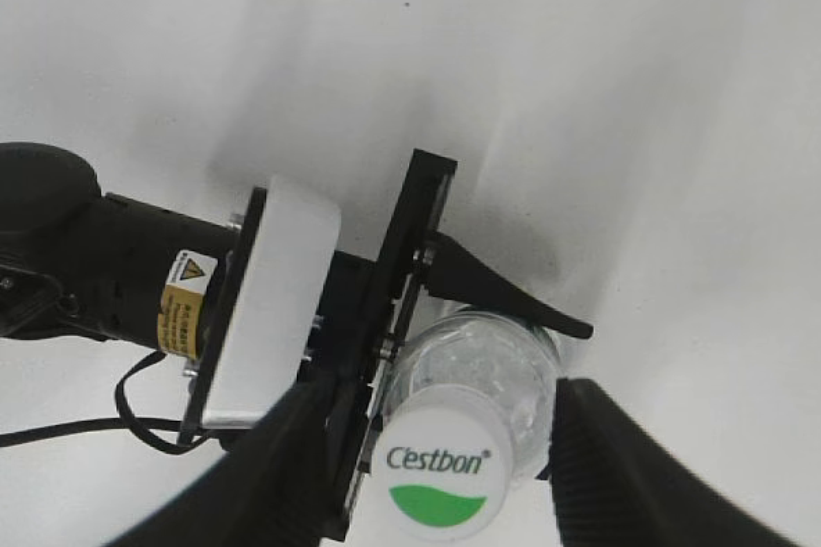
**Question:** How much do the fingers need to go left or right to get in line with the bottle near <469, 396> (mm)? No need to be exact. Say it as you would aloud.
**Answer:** right seven millimetres

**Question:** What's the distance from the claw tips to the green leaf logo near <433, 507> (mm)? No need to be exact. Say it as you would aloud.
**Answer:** thirty-four millimetres

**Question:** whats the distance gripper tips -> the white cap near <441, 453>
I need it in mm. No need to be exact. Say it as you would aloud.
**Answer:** twenty-six millimetres

